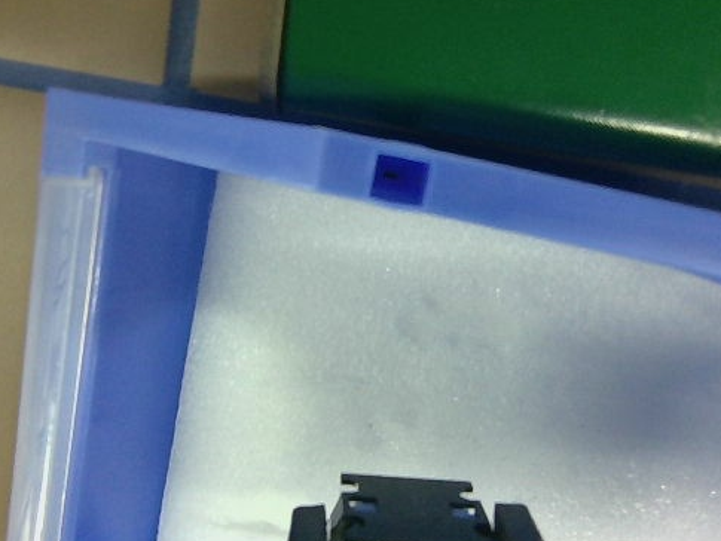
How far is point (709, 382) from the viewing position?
0.256 m

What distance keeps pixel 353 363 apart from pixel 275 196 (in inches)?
2.69

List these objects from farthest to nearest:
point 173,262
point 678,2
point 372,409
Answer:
point 372,409 → point 173,262 → point 678,2

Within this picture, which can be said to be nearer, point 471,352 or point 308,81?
point 308,81

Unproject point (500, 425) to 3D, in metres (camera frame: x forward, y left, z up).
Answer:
(0.261, -0.053, -0.059)

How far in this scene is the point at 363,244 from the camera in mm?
252

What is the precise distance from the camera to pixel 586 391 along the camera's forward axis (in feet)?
0.847

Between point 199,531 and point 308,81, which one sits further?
point 199,531

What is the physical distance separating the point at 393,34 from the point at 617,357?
0.468 feet

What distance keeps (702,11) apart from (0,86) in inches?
9.84

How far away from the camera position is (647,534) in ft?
0.869

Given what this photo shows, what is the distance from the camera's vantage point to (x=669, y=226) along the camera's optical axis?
0.487 feet

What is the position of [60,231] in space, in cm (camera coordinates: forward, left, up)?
(20.9, 9.1, 1.2)

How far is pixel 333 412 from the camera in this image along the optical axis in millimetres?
263

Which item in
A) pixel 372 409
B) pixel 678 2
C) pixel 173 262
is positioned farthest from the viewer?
pixel 372 409

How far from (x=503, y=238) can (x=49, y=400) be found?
16.3cm

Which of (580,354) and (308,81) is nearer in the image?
(308,81)

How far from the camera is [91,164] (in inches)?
8.09

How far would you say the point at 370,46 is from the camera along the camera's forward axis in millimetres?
203

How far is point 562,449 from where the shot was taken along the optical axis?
262 millimetres

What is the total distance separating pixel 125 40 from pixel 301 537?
0.210m

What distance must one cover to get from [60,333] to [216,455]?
86 millimetres

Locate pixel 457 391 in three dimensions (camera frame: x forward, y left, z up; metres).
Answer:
(0.260, -0.037, -0.046)
